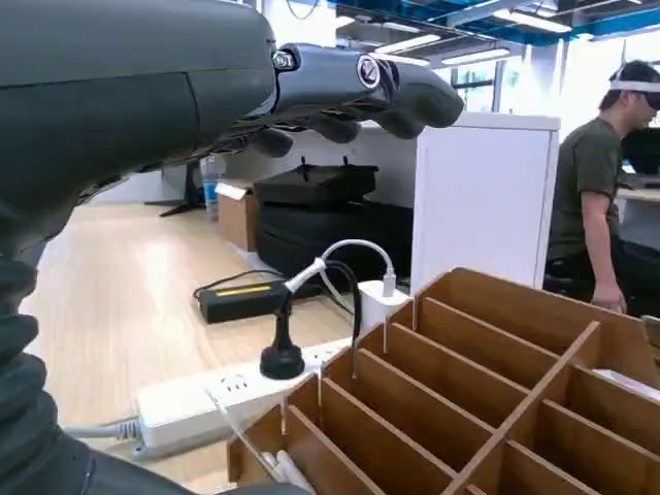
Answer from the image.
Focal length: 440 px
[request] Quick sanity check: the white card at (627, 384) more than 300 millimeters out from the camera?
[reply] No.
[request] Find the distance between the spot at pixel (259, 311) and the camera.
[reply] 565 millimeters.
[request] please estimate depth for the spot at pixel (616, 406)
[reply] 177 millimeters.
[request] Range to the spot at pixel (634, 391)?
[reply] 173 millimeters.
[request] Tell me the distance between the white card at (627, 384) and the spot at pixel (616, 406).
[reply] 16 millimeters.
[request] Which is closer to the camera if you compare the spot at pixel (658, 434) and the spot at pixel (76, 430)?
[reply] The spot at pixel (658, 434).
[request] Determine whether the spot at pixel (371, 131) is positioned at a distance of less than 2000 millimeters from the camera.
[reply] Yes.
